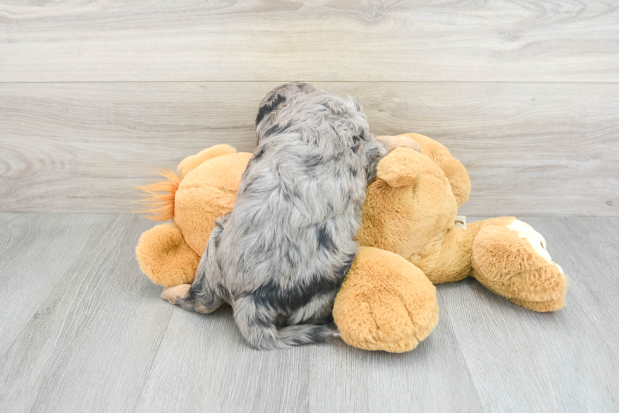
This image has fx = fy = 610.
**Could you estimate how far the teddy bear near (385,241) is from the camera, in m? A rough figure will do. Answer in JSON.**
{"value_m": 0.64}

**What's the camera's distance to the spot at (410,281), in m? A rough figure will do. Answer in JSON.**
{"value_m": 0.59}

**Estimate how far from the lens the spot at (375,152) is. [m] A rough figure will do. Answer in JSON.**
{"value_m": 0.62}

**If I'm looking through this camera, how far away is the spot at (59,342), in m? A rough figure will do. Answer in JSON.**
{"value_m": 0.61}

